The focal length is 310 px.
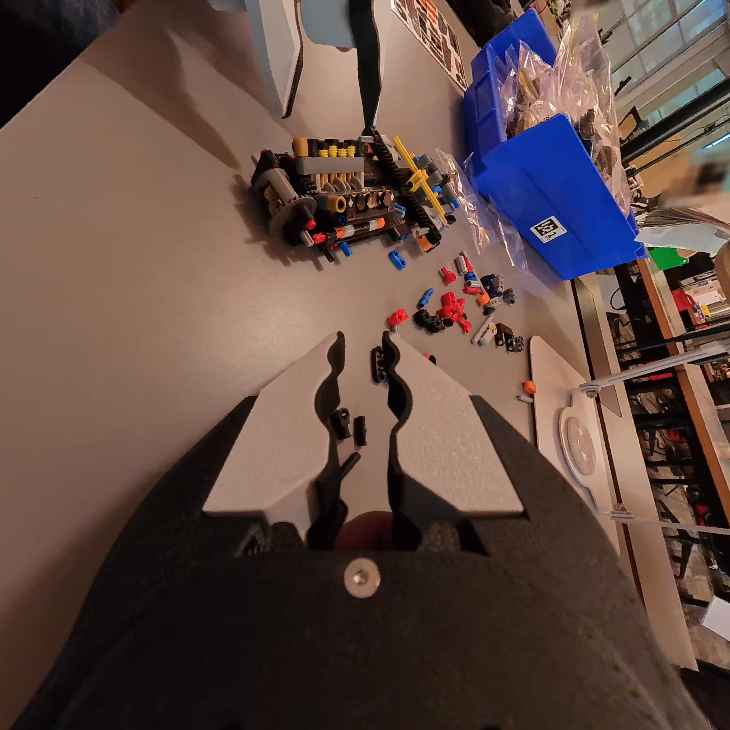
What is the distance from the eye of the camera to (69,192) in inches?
4.62

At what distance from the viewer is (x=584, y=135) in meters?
0.33

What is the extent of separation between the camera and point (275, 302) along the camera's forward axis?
161 mm

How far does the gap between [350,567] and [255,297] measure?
0.13 metres

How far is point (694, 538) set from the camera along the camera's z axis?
2.80 metres

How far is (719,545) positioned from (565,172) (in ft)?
6.64

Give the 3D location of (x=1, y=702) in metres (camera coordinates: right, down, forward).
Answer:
(-0.093, 0.086, 0.078)

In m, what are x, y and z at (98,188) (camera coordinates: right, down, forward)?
(-0.107, -0.071, 0.124)

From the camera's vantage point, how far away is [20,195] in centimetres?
10.8

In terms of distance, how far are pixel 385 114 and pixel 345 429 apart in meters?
0.30

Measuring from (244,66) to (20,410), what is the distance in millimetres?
224

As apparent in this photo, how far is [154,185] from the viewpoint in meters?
0.14

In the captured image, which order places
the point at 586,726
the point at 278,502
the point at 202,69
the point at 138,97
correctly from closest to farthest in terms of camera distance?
the point at 586,726 → the point at 278,502 → the point at 138,97 → the point at 202,69

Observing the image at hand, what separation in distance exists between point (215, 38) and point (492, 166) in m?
0.28

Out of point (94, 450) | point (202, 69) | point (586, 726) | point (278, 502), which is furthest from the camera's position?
point (202, 69)

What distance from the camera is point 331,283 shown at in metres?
0.19

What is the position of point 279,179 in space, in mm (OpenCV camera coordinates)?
(-43, -93, 154)

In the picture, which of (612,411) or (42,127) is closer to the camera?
(42,127)

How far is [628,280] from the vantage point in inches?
66.97

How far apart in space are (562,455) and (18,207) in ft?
1.35

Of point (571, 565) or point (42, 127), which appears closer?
point (571, 565)

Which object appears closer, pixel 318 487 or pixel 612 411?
pixel 318 487

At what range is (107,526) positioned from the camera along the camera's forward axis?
0.10 metres
